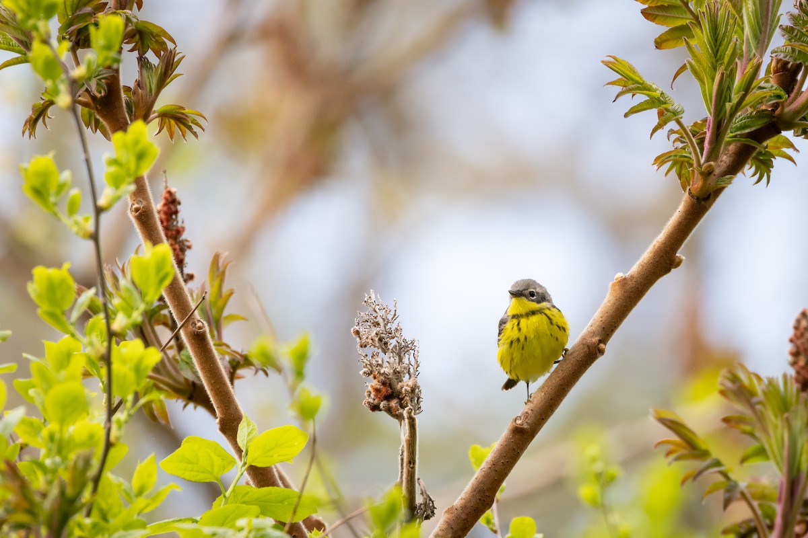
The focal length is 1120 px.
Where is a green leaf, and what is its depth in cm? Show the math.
Location: (272, 502)
Opposite edges: (219, 496), (316, 508)
Span in pixels = √((316 - 219)² + (508 - 496)²) = 98 px
Real span ≈ 6.5 cm
Depth = focal length · real span / span in pixels = 1120 · 6.5 / 98 = 74.3 cm
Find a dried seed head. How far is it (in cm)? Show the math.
Location: (386, 360)
Opposite edges: (370, 292), (402, 417)
Span in pixels = √((402 - 370)² + (417 - 292)²) = 129 px
Real span ≈ 9.1 cm
Depth = focal length · real span / span in pixels = 1120 · 9.1 / 129 = 79.0 cm
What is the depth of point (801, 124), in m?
0.836
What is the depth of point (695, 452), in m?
0.824
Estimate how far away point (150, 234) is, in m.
0.829
